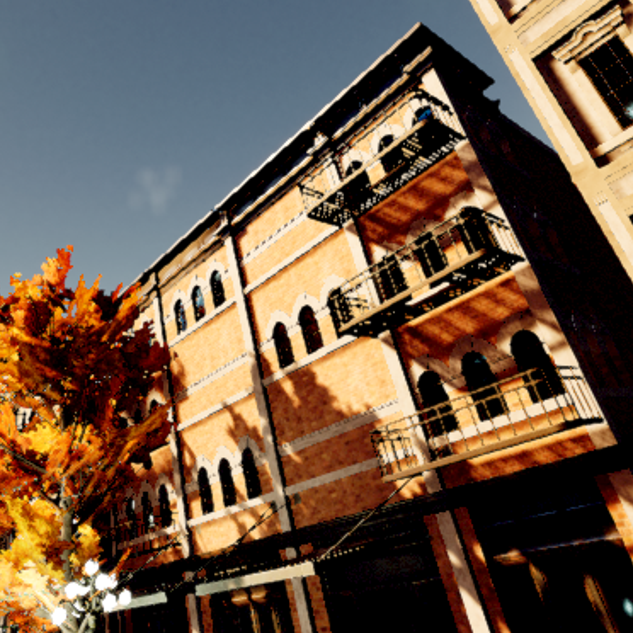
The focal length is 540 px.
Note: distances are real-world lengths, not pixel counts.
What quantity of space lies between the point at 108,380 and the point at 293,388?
433cm

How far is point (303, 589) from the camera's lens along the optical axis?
12234 mm

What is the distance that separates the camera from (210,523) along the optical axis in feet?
48.5

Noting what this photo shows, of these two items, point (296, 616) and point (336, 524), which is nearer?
point (336, 524)

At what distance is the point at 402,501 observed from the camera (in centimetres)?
1063

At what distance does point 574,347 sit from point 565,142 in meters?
3.18

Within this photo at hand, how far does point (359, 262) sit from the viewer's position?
11752 millimetres

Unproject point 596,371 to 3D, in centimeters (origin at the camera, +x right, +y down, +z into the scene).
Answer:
(464, 84, 966)

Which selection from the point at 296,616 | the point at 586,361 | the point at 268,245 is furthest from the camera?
the point at 268,245

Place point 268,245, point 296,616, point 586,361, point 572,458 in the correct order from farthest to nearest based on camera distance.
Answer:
1. point 268,245
2. point 296,616
3. point 586,361
4. point 572,458

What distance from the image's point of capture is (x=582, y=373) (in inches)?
341

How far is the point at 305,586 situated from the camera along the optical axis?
12.3 m

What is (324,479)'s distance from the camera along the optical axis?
12.1 meters

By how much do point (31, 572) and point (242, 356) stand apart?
6.38 meters

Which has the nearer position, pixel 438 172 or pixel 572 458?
pixel 572 458

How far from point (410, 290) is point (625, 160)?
362 cm

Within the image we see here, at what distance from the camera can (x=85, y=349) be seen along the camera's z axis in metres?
11.9

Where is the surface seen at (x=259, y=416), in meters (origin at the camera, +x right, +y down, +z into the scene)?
(-1.42, 2.31, 13.58)

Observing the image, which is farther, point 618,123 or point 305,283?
point 305,283

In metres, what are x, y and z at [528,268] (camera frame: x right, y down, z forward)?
(3.49, -0.87, 9.28)

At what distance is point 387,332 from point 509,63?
5.38m

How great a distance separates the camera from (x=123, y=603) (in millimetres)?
10777

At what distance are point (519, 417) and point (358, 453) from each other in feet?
11.6
